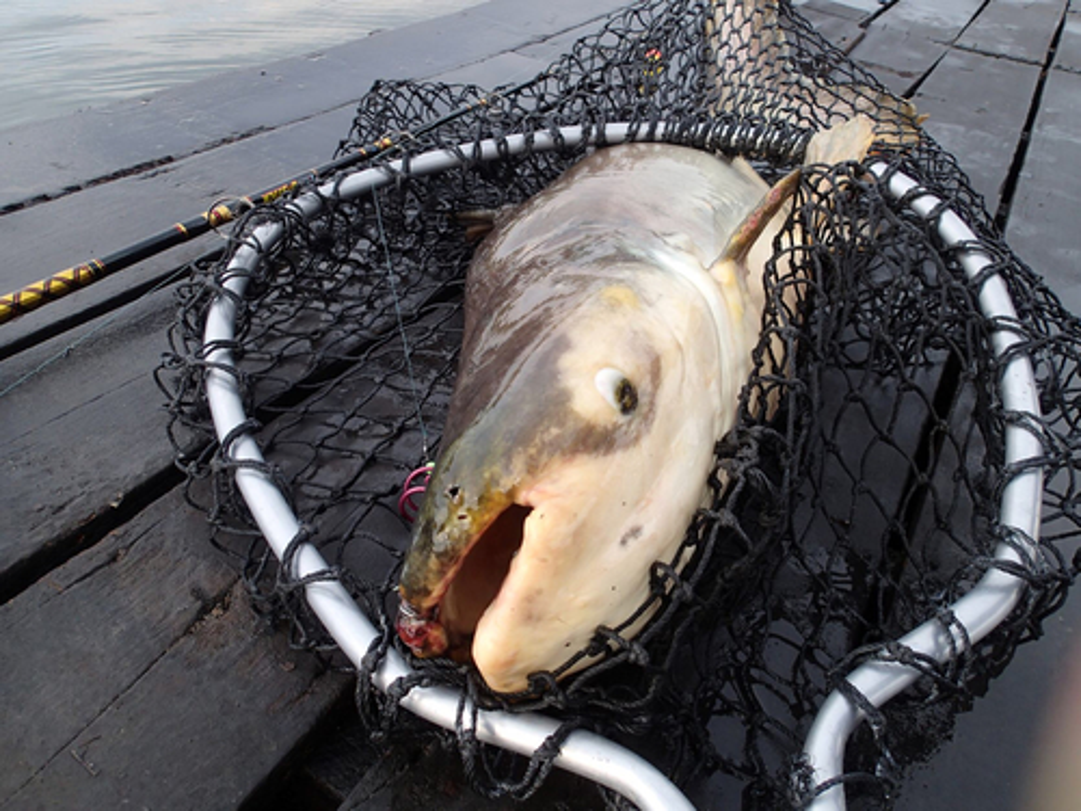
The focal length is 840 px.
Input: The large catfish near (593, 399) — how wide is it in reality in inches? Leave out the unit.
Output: 6.9
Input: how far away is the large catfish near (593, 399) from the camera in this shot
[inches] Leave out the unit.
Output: 20.6
